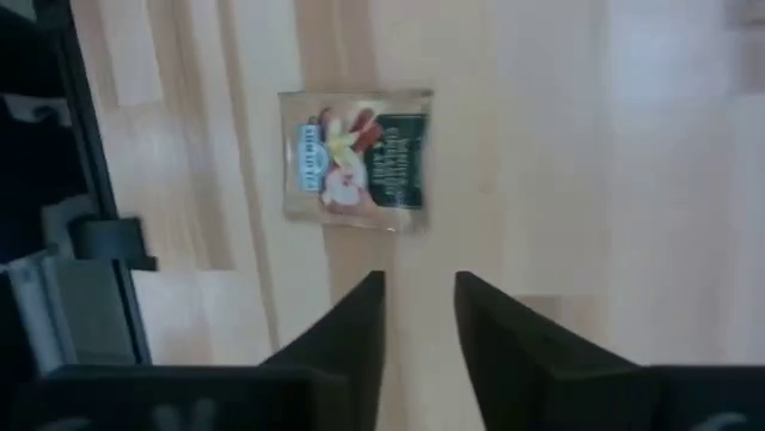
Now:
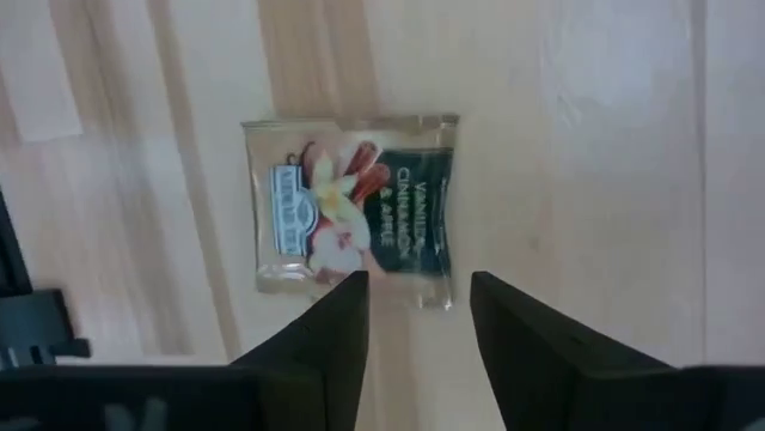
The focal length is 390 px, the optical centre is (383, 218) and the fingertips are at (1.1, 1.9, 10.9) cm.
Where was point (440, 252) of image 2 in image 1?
[417, 191]
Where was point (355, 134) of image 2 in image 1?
[359, 103]
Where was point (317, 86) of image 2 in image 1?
[333, 67]
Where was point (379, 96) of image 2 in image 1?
[378, 75]
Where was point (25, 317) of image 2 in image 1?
[110, 239]
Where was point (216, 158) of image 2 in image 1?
[259, 119]
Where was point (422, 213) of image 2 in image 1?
[404, 161]
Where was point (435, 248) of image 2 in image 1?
[414, 188]
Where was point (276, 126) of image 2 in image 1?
[303, 96]
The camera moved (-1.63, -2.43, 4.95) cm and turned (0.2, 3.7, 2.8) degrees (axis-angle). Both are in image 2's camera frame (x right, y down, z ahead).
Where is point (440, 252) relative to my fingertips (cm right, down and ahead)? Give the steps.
In image 1: (417, 191)
Lens distortion: small
Corrected for the turn = (417, 191) rotated by (-0.2, -3.7, -2.8) degrees = (390, 191)
Disparity in y = 191 - 252 = -61 px
Pixels from centre = 191 - 218 = -27 px
Depth = (focal length * move down - pixels from centre * move ahead) / disparity = (390 * (-2.43) - (-27) * 4.95) / (-61) = (-947.7 - (-133.65)) / (-61) = -814.05 / (-61) = 13.3 cm
Right of the camera = (x - centre x) * depth / focal length = (440 - 383) * 13.3 / 390 = 1.9 cm
Down from the camera = (y - centre y) * depth / focal length = (252 - 218) * 13.3 / 390 = 1.2 cm
From the fingertips = (right, down, depth) - fingertips = (1.9, 1.2, 13.3) - (1.1, 1.9, 10.9) = (0.8, -0.7, 2.4) cm
Between the fingers? no
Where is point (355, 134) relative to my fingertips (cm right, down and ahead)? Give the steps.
In image 1: (359, 103)
Lens distortion: small
Corrected for the turn = (359, 103) rotated by (-0.2, -3.7, -2.8) degrees = (328, 106)
Disparity in y = 106 - 134 = -28 px
Pixels from centre = 106 - 218 = -112 px
Depth = (focal length * move down - pixels from centre * move ahead) / disparity = (390 * (-2.43) - (-112) * 4.95) / (-28) = (-947.7 - (-554.4)) / (-28) = -393.3 / (-28) = 14.0 cm
Right of the camera = (x - centre x) * depth / focal length = (355 - 383) * 14.0 / 390 = -1.0 cm
Down from the camera = (y - centre y) * depth / focal length = (134 - 218) * 14.0 / 390 = -3.0 cm
From the fingertips = (right, down, depth) - fingertips = (-1.0, -3.0, 14.0) - (1.1, 1.9, 10.9) = (-2.1, -4.9, 3.1) cm
Between the fingers? no
